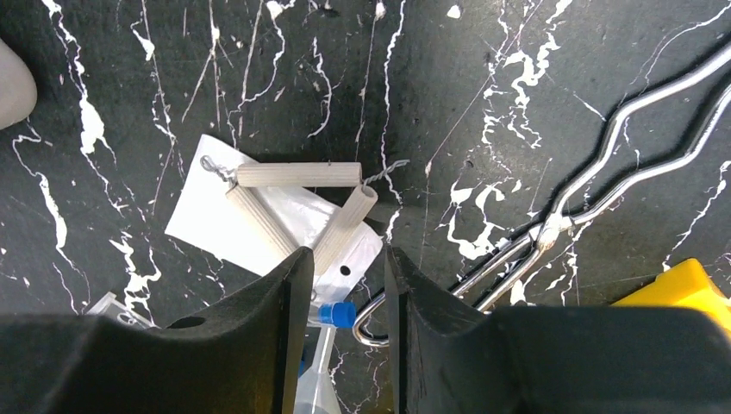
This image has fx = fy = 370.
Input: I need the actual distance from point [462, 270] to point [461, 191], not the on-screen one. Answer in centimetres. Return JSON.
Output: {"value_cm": 4.5}
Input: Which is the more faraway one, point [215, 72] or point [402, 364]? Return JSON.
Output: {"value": "point [215, 72]"}
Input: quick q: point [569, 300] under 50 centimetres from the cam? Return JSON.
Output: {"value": true}
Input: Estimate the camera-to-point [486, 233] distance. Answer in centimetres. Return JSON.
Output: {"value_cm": 17.6}
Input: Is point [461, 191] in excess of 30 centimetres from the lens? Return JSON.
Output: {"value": false}
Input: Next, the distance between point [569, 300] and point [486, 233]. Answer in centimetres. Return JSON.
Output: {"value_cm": 6.0}
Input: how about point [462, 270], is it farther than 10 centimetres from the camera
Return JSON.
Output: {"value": true}
